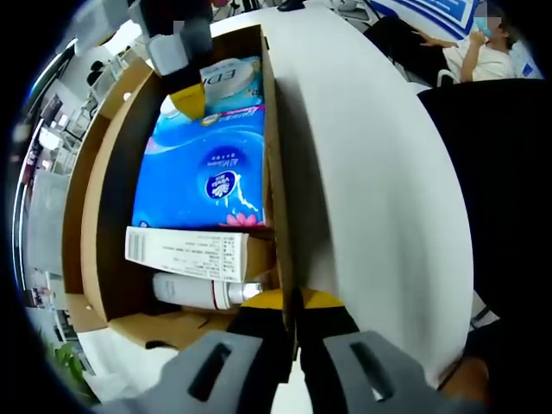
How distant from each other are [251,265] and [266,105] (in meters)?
0.108

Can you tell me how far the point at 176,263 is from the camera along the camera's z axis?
93mm

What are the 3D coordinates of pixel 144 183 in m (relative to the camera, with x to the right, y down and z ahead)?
(-0.125, -0.024, 0.122)

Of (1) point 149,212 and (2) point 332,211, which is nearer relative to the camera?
(1) point 149,212

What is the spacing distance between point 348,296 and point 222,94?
207 mm

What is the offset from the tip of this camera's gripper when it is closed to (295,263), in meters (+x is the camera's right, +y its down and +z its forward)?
(0.009, -0.005, 0.027)

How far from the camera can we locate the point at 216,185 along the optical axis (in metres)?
0.107

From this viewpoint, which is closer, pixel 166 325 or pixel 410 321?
pixel 166 325

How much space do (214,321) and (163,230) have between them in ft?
0.288

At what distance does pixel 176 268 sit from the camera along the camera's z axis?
93 millimetres

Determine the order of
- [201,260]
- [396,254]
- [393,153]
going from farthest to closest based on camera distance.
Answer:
[393,153] → [396,254] → [201,260]

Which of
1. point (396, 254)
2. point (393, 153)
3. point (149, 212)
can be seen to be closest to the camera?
point (149, 212)

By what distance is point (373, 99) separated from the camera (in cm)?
17.9

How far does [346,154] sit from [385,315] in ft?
0.521

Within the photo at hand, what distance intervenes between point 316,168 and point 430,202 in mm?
127

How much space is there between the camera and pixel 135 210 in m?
0.119

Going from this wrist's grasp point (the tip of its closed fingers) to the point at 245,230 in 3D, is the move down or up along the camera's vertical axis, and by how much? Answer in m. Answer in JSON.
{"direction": "up", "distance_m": 0.038}

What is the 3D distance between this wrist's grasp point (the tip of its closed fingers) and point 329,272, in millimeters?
44

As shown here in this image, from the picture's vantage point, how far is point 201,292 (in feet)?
0.398

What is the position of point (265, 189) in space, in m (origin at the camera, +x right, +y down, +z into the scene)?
(-0.013, -0.012, 0.105)

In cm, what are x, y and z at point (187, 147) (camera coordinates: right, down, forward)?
(-7.7, -4.8, 11.9)

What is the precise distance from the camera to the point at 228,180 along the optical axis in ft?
0.350

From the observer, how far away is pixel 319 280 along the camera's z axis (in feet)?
0.478

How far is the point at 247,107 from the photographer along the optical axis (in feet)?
0.399

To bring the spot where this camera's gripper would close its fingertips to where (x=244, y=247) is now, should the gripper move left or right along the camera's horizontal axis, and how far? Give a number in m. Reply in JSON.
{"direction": "left", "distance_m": 0.020}

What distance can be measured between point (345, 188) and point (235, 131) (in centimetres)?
10.6

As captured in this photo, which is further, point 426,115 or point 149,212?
point 426,115
